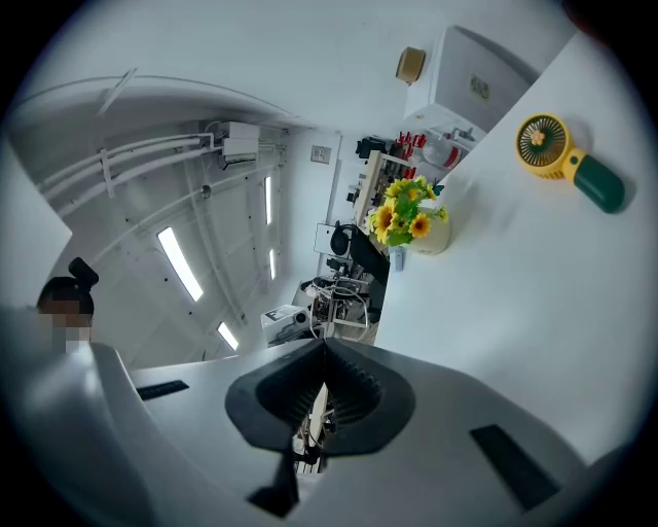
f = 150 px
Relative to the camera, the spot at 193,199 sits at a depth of 2.09 meters.
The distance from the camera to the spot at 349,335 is 4.10 meters.
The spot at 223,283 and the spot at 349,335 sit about 3.65 meters from each other.
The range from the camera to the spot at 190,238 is 2.40 meters.
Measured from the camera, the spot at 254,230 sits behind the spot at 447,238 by 4.34 meters.
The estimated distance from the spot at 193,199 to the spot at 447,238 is 3.36 meters.
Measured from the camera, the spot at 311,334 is 0.28 meters away.
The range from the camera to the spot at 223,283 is 3.62 meters.
